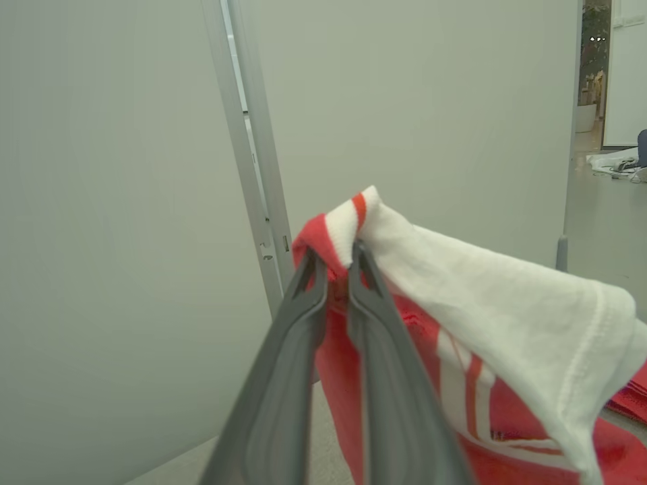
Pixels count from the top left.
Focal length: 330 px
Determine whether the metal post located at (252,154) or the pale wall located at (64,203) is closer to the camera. The pale wall
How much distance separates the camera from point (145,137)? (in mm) 529 mm
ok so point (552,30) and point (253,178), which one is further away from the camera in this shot Point (552,30)
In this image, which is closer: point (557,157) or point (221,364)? Point (221,364)
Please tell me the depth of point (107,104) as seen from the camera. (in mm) 492 mm
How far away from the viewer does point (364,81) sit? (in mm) 693 mm
